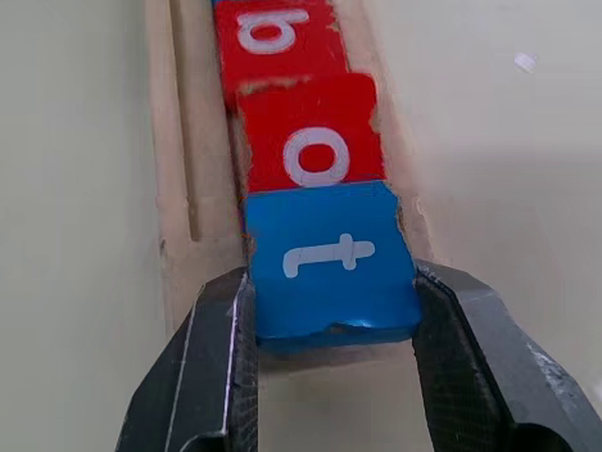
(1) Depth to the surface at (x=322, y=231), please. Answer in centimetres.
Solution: I'd say 9.9 centimetres.
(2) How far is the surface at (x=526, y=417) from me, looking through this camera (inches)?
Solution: Looks like 2.3 inches.
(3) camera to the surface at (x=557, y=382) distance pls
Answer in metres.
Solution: Roughly 0.062 metres.
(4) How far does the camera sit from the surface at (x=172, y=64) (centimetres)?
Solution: Approximately 13.4 centimetres.
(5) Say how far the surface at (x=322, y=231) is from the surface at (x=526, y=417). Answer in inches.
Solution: 2.0 inches
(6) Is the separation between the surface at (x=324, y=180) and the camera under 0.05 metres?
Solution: no
